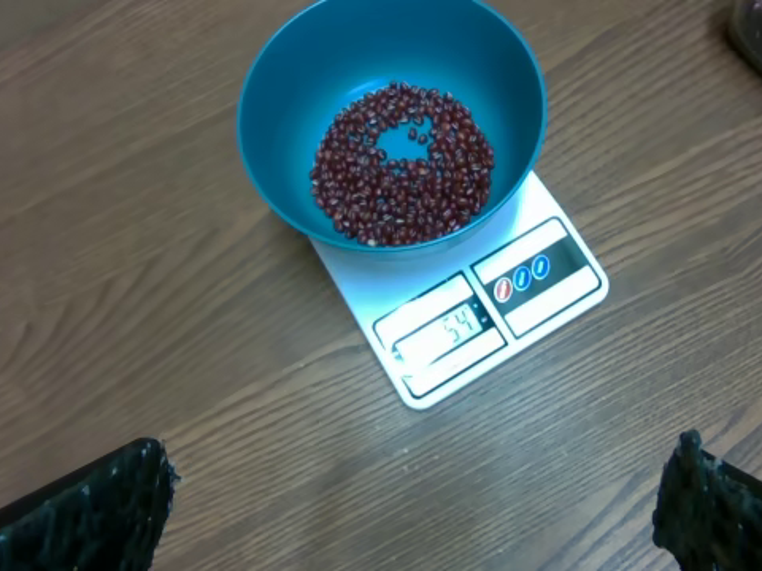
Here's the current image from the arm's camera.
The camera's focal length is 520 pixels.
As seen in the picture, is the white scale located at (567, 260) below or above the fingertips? Above.
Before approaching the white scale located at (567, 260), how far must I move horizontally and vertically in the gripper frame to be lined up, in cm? 9.4cm to the right, 5.9cm down.
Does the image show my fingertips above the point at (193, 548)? Yes.
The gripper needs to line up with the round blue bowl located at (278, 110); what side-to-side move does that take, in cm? 8.6cm to the left.
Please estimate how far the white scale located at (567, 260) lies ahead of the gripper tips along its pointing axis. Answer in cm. 23.5cm.
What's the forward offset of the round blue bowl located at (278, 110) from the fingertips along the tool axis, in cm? 25.2cm.
